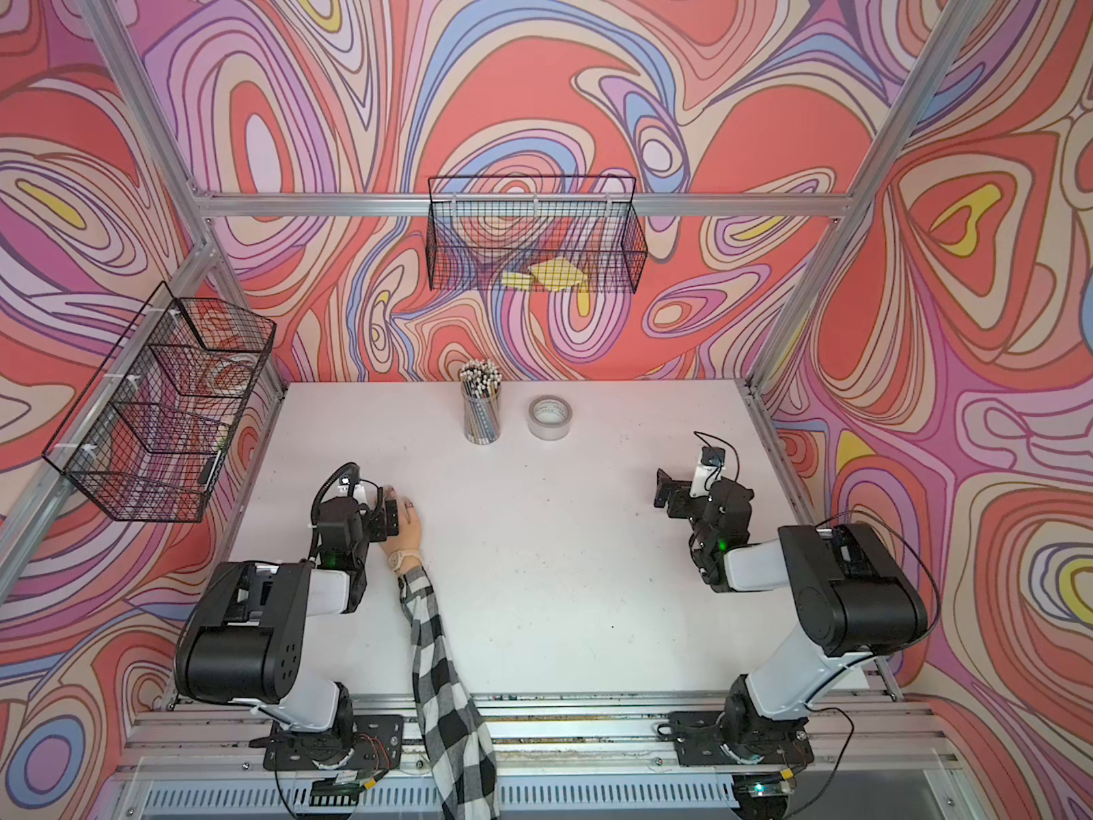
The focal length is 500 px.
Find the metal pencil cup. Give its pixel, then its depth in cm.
(481, 383), 98.5 cm
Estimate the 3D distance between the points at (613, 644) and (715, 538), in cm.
25.2
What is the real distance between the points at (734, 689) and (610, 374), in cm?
75.5
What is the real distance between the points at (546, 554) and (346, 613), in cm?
40.0
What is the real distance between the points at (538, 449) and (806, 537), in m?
0.635
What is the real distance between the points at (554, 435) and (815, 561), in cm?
65.7
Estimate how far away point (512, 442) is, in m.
1.124
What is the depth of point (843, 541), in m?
0.560
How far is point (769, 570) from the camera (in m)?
0.623
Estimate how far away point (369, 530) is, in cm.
84.6
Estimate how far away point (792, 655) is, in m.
0.575
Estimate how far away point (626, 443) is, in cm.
112.3
